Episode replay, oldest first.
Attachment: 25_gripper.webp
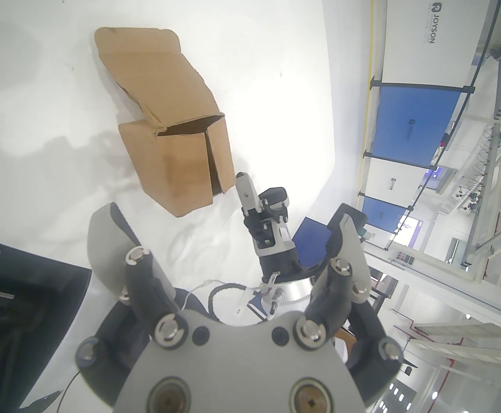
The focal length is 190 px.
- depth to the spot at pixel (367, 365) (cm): 6.2
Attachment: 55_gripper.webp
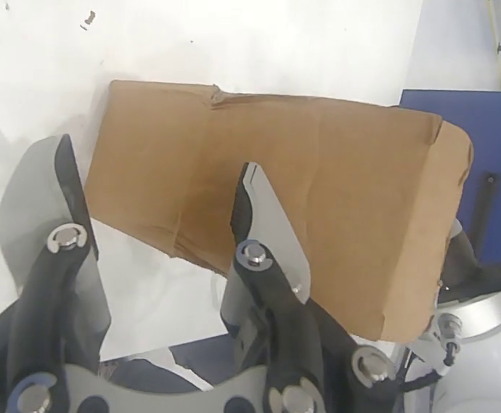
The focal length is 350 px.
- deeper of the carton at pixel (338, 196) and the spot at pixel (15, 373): carton at pixel (338, 196)
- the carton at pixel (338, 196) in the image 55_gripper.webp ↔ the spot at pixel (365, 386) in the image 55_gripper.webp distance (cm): 7.2
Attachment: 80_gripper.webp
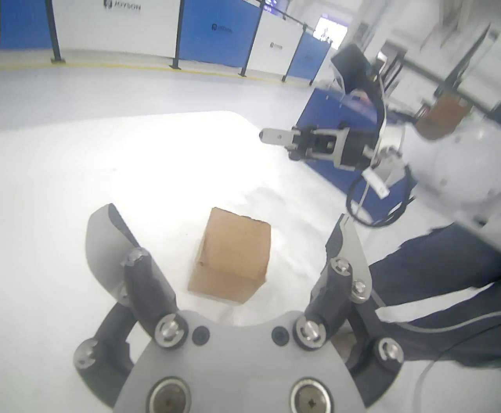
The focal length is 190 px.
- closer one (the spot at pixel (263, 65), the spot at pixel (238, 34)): spot at pixel (238, 34)
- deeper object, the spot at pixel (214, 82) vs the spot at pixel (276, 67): spot at pixel (276, 67)
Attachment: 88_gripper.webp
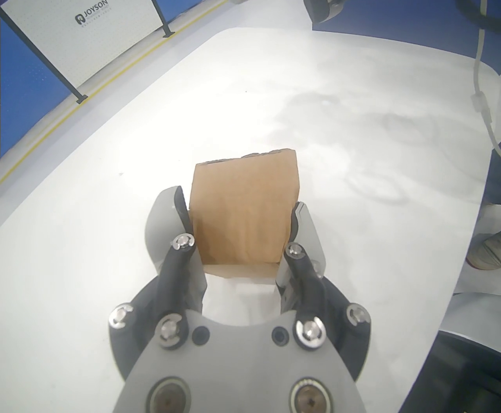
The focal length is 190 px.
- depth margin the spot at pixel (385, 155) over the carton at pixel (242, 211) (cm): 8.0
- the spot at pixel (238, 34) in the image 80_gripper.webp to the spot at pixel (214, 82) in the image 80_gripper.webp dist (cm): 92.5
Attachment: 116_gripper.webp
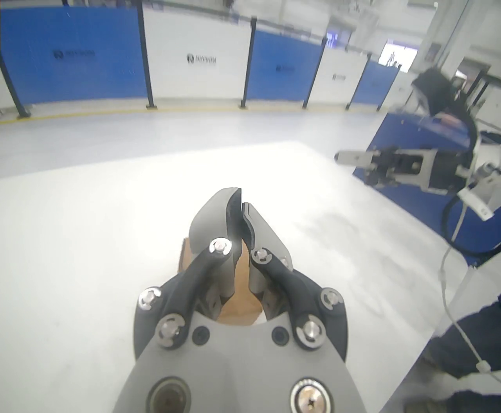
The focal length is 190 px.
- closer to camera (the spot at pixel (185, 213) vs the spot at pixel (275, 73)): spot at pixel (185, 213)
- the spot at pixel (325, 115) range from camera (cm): 374.1
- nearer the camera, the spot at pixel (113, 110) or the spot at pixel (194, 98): spot at pixel (113, 110)
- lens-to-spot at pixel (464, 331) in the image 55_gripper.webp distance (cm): 25.9
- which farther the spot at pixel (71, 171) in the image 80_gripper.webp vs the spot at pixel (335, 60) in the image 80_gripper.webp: spot at pixel (71, 171) in the image 80_gripper.webp
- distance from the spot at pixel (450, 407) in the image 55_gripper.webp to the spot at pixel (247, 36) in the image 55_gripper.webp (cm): 30.0
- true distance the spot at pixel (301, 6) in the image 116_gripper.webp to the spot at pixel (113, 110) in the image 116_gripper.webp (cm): 443.1
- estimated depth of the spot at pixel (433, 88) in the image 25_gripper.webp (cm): 209.8
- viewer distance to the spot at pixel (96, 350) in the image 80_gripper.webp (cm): 6.3
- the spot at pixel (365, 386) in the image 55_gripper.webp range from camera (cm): 7.8
